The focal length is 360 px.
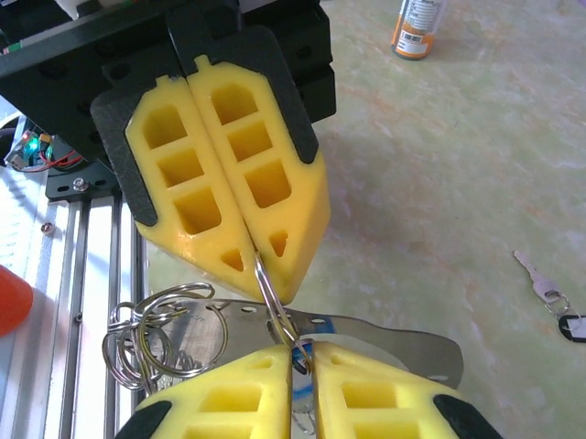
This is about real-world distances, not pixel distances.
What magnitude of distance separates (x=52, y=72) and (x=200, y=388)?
95 millimetres

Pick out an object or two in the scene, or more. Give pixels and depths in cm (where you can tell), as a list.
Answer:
- keyring (268, 291)
- black-and-silver key (548, 291): 30.7 cm

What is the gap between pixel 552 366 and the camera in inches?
10.85

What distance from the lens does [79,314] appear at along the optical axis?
29.1 cm

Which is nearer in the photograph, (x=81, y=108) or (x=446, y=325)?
(x=81, y=108)

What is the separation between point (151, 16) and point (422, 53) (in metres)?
0.468

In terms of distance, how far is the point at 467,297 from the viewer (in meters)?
0.304

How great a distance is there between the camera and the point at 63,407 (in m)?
0.254

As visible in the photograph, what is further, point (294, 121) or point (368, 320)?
point (368, 320)

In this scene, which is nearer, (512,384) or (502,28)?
(512,384)

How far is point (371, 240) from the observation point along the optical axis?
0.332m

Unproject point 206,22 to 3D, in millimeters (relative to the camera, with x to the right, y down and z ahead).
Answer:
(-24, -54, 96)

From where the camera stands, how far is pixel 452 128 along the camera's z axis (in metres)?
0.416

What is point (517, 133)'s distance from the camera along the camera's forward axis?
415 millimetres

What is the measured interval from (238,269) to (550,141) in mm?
456

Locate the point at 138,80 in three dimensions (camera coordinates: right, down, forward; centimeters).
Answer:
(-4.2, -3.8, 9.6)

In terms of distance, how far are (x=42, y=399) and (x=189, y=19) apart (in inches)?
11.38

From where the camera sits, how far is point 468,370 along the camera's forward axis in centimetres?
27.3
